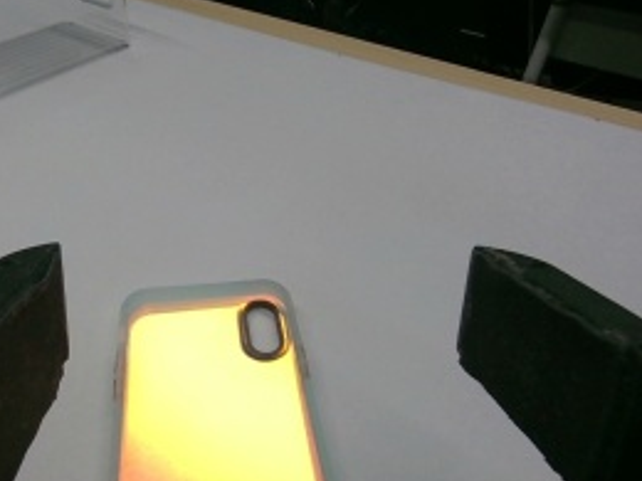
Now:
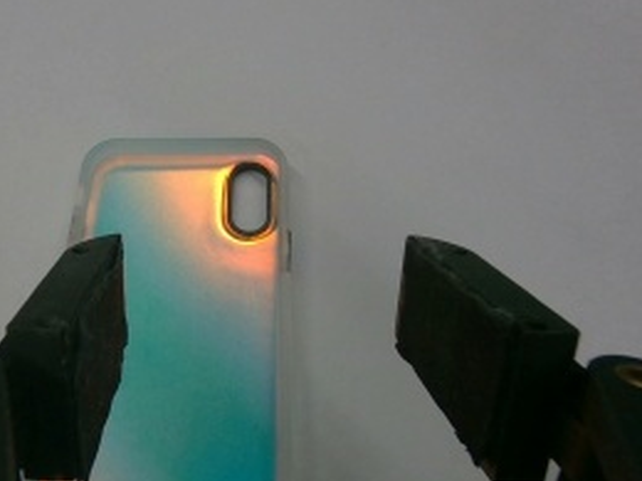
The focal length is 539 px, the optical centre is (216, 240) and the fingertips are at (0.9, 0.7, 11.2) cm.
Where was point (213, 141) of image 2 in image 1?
[225, 285]
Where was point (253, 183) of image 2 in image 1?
[264, 316]
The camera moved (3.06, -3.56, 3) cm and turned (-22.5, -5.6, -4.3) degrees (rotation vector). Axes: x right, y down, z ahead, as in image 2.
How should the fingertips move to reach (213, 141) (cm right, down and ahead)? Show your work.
In image 1: (225, 285)
Lens distortion: small
Without the rotation = (225, 285) rotated by (22.5, 5.6, 4.3) degrees = (285, 70)
Parallax in x = 285 − 213 = 72 px
Pixels from centre = 285 − 216 = 69 px
Depth = (focal length × move right − pixels from centre × move ahead) / parallax = (539 × 3.06 − 69 × 3) / 72 = (1649.34 − 207) / 72 = 1442.34 / 72 = 20.0 cm
Right of the camera = (x − centre x) × depth / focal length = (213 − 216) × 20.0 / 539 = -0.1 cm
Down from the camera = (y − centre y) × depth / focal length = (141 − 240) × 20.0 / 539 = -3.7 cm
From the fingertips = (right, down, depth) − fingertips = (-0.1, -3.7, 20.0) − (0.9, 0.7, 11.2) = (-1.0, -4.4, 8.8) cm
Between the fingers? no
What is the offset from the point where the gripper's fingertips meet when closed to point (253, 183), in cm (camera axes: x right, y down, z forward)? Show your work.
In image 1: (264, 316)
Lens distortion: small
Without the rotation = (264, 316) rotated by (22.5, 5.6, 4.3) degrees = (322, 106)
Parallax in y = 106 − 183 = -77 px
Pixels from centre = 106 − 240 = -134 px
Depth = (focal length × move down − pixels from centre × move ahead) / parallax = (539 × (-3.56) − (-134) × 3) / (-77) = (-1918.84 − (-402)) / (-77) = -1516.84 / (-77) = 19.7 cm
Right of the camera = (x − centre x) × depth / focal length = (253 − 216) × 19.7 / 539 = 1.4 cm
Down from the camera = (y − centre y) × depth / focal length = (183 − 240) × 19.7 / 539 = -2.1 cm
From the fingertips = (right, down, depth) − fingertips = (1.4, -2.1, 19.7) − (0.9, 0.7, 11.2) = (0.5, -2.8, 8.5) cm
Between the fingers? no
